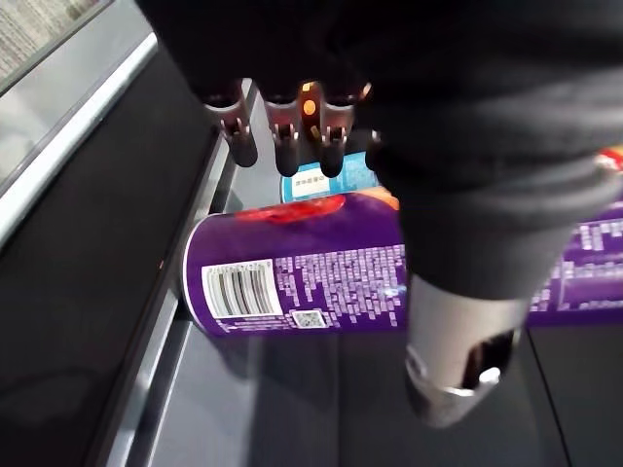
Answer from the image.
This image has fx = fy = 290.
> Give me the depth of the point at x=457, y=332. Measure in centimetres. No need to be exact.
Roughly 7 centimetres from the viewpoint.
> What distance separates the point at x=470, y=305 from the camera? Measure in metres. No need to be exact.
It's roughly 0.06 metres from the lens.
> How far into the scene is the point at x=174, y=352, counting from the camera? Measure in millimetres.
Around 125 millimetres.
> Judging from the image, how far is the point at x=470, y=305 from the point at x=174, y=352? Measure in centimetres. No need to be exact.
About 12 centimetres.
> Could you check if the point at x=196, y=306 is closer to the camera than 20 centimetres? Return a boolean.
true
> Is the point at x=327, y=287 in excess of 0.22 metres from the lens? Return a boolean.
false
